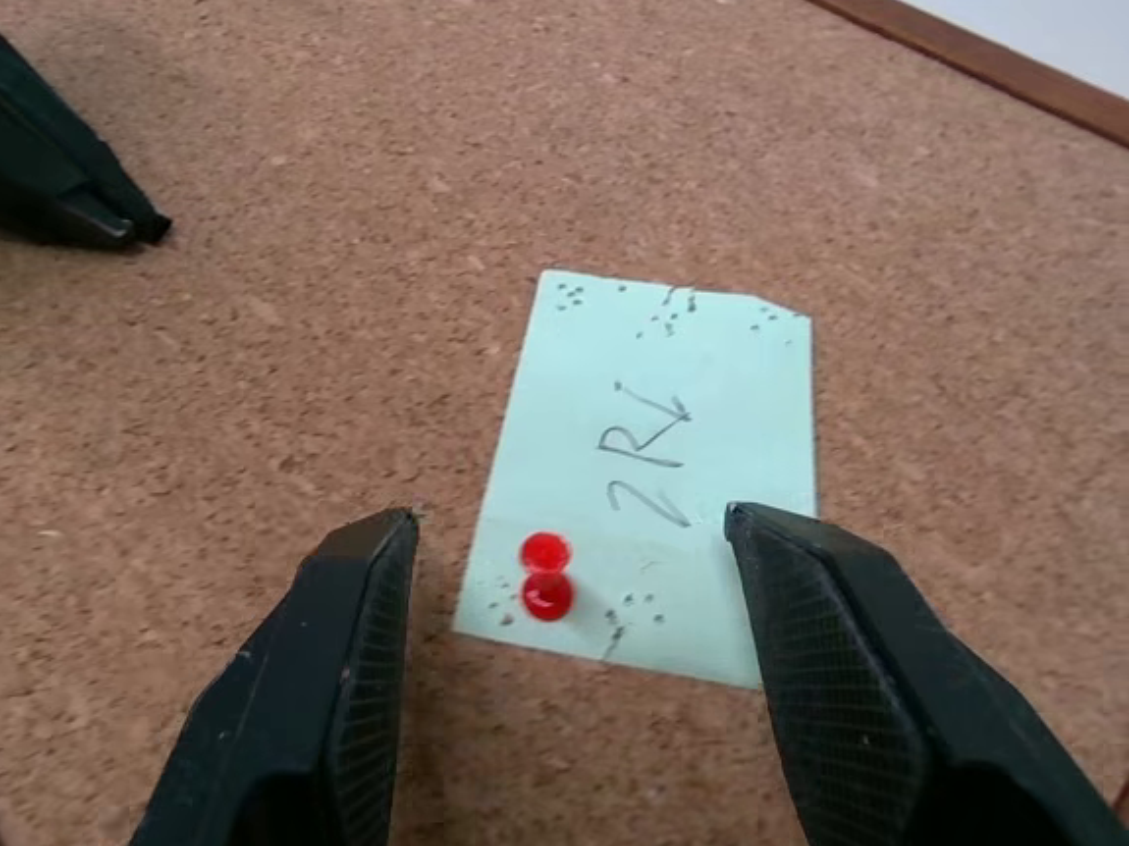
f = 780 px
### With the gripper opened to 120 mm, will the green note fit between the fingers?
Yes

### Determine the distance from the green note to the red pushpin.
Estimated: 30 mm.

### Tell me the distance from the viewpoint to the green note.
124 mm or so.

